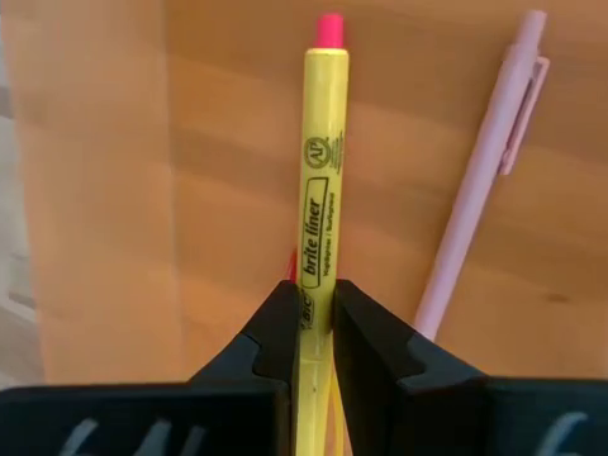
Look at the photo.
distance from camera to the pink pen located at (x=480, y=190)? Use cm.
14.7
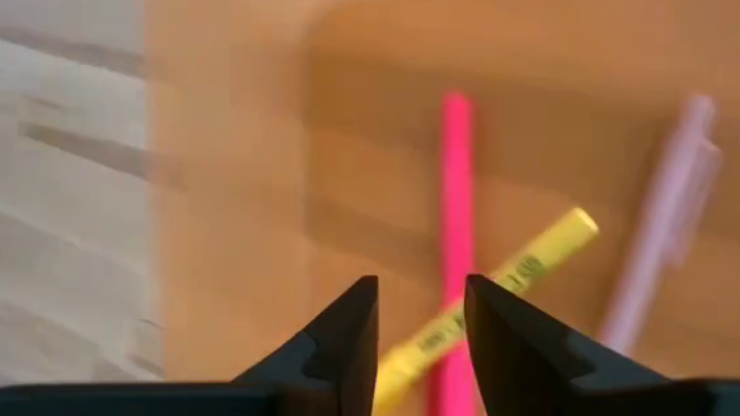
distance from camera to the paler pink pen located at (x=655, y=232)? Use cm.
13.1
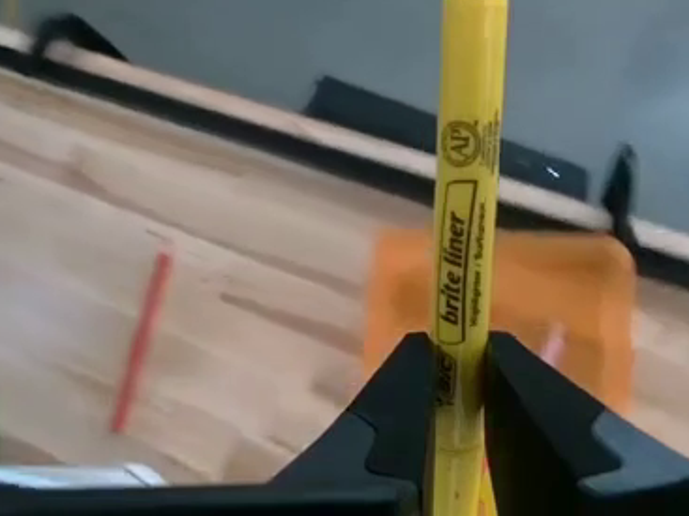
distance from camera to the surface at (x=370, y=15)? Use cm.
163.6
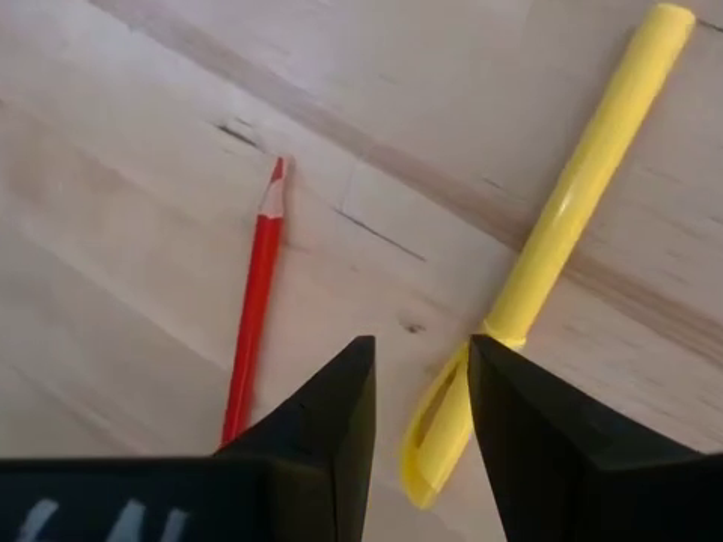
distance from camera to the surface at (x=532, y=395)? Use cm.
7.4
